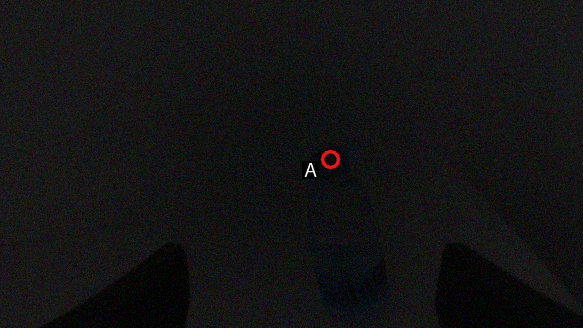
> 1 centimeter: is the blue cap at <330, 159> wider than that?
Yes
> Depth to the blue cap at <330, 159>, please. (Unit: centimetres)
32.2
